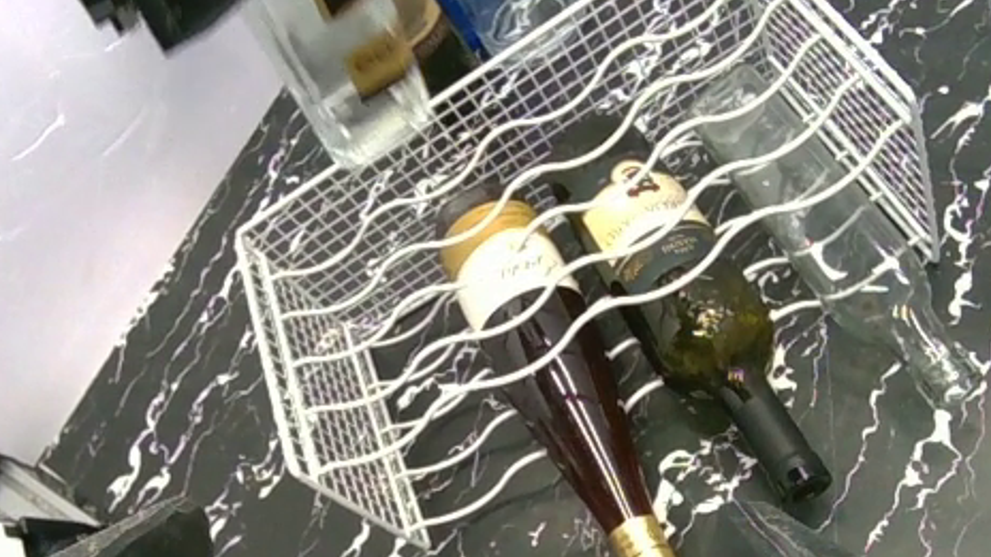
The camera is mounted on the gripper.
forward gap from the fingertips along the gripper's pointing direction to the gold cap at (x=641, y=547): 18.7 cm.
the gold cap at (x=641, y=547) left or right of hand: Right.
